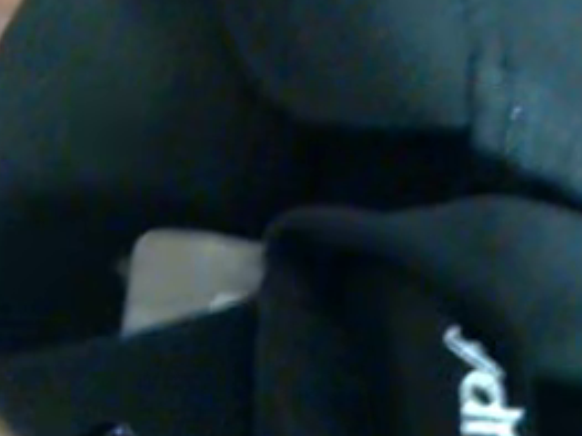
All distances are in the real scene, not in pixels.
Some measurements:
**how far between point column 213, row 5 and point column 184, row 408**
Around 8.9 centimeters, point to point.

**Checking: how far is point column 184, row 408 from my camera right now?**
Approximately 14.2 centimeters.

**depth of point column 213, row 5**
The depth is 16.7 centimeters.

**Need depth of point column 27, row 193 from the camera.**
15.3 centimeters or so.

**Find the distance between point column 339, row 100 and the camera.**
It's 16.3 centimeters away.

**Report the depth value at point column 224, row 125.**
Looks like 16.3 centimeters.

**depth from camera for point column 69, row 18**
About 16.1 centimeters.

